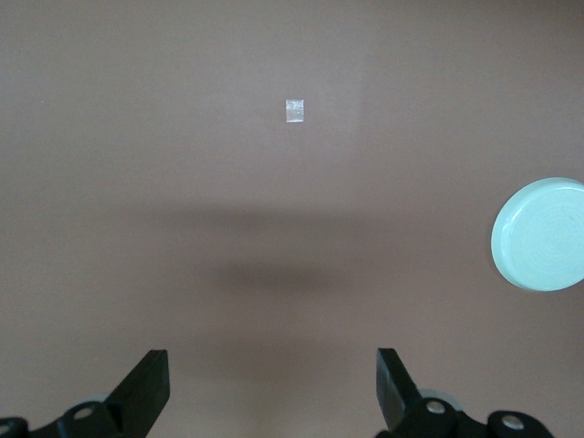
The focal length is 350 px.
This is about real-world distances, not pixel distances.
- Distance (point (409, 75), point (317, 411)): 543mm
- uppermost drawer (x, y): not found
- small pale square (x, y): (295, 110)
